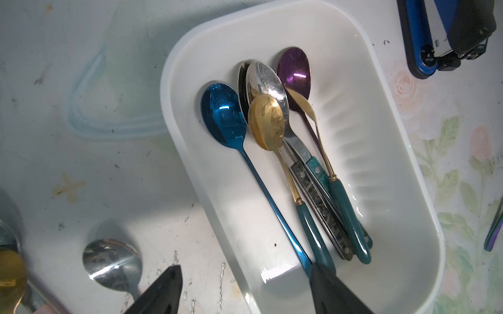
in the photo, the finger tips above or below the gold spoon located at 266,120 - below
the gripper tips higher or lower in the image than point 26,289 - higher
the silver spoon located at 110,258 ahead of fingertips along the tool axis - 2.6 centimeters
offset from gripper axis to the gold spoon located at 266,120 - 1.6 centimeters to the right, 5.1 centimeters up
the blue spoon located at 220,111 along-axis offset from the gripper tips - 9.1 centimeters
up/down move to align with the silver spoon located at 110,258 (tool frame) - 3.2 centimeters down
